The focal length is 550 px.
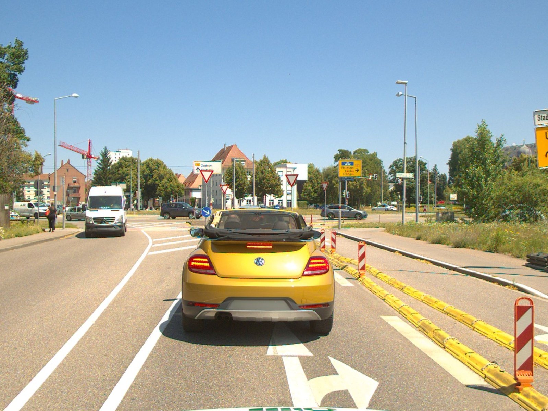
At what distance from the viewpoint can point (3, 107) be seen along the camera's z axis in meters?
27.5

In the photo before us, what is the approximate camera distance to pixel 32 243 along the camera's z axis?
23.0m

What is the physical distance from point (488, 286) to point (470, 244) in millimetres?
8542

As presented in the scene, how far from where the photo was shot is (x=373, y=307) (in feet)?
27.6

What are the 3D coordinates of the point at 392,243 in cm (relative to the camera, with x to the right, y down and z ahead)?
(462, 140, 2163)

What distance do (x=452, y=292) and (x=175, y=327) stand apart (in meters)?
5.91

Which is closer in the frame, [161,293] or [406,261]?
[161,293]

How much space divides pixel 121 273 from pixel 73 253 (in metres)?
6.60

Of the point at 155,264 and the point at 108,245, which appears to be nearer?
the point at 155,264

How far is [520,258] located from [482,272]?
10.5ft

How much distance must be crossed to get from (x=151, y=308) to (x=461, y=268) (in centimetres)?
828

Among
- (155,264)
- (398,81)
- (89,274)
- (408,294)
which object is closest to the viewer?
(408,294)

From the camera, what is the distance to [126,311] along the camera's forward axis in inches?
310

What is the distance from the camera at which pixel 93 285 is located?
10675 millimetres

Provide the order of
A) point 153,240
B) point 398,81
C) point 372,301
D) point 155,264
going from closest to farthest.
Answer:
1. point 372,301
2. point 155,264
3. point 153,240
4. point 398,81

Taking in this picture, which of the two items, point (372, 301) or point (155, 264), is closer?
point (372, 301)

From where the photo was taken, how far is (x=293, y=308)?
5.82m

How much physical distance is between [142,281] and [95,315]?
11.6 ft

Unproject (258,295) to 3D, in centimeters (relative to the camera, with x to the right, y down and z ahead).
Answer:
(-16, 89, 574)

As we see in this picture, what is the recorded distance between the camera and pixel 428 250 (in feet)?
59.5

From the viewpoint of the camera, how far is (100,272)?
12.9m

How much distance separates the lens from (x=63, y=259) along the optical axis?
53.4ft

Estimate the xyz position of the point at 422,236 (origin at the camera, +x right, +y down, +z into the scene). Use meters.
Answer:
(6.27, 1.24, 23.41)
